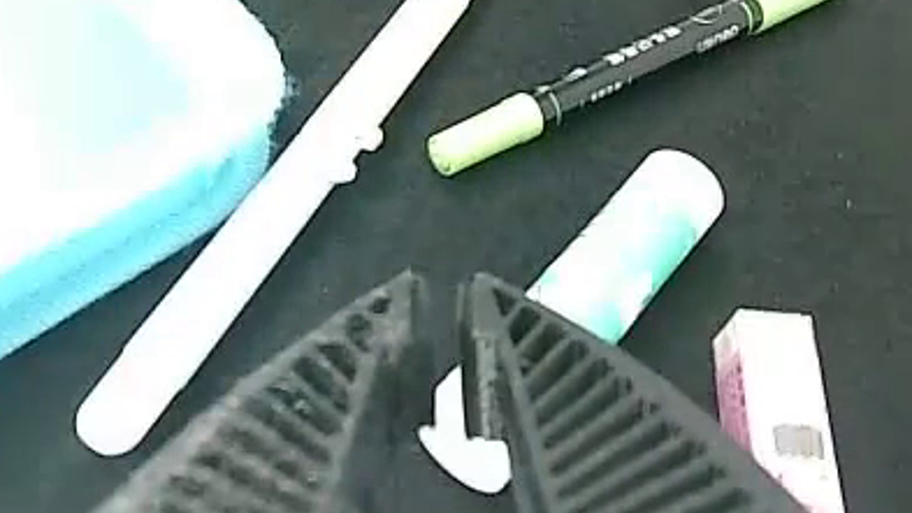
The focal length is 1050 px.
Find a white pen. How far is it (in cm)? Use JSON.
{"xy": [210, 293], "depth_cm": 19.0}
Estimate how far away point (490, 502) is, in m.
0.19
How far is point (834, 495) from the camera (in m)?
0.19
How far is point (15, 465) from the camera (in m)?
0.18
